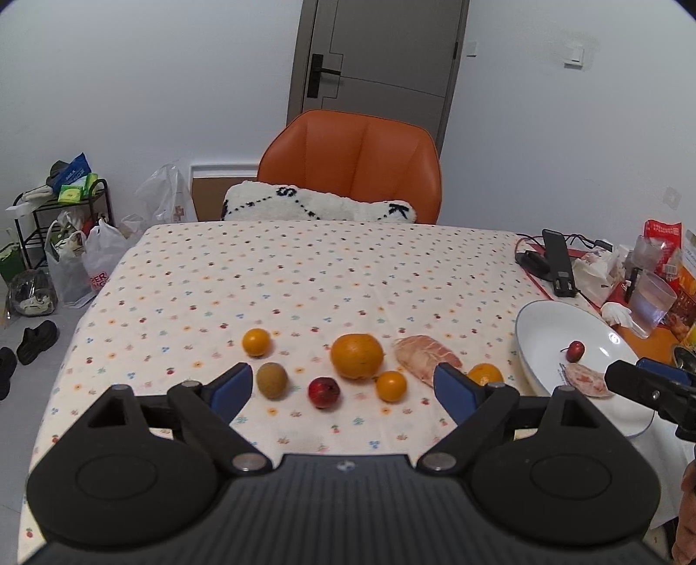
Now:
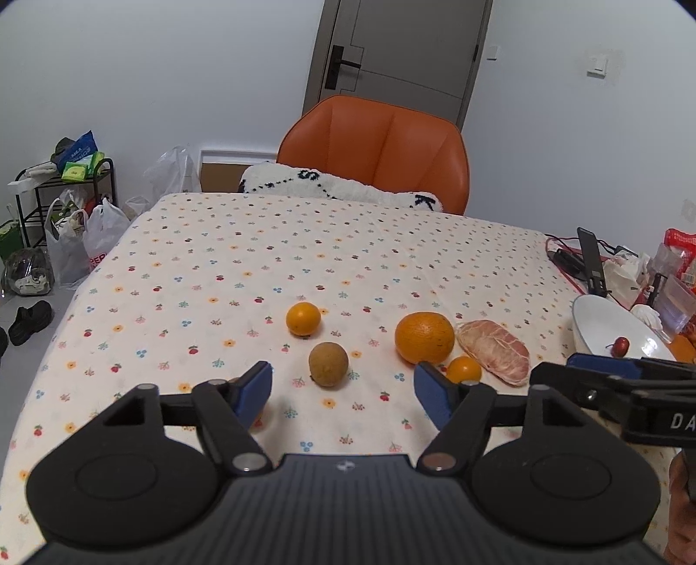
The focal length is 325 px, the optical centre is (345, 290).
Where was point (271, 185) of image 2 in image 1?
[251, 204]
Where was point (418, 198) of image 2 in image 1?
[392, 207]
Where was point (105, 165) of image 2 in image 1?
[100, 186]
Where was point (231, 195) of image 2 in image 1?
[207, 224]
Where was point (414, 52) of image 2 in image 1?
[394, 55]
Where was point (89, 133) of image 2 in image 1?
[82, 155]
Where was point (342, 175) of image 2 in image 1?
[319, 189]
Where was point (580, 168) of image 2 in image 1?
[562, 161]
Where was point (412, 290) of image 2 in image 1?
[360, 308]
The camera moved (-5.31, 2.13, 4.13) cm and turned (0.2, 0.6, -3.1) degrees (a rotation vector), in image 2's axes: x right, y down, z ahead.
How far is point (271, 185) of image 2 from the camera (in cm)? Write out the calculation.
In image 1: (251, 204)
Lens distortion: small
Corrected for the turn = (251, 204) rotated by (-0.2, -0.6, 3.1) degrees = (252, 200)
Disparity in x = 252 - 271 = -19 px
Pixels from centre = 252 - 345 = -93 px
Depth = (focal length * move right - pixels from centre * move ahead) / disparity = (325 * (-5.31) - (-93) * 4.13) / (-19) = (-1725.75 - (-384.09)) / (-19) = -1341.66 / (-19) = 70.6 cm
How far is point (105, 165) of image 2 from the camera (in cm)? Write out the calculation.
In image 1: (100, 186)
Lens distortion: too large to triangulate
Estimated depth ≈ 125.6 cm
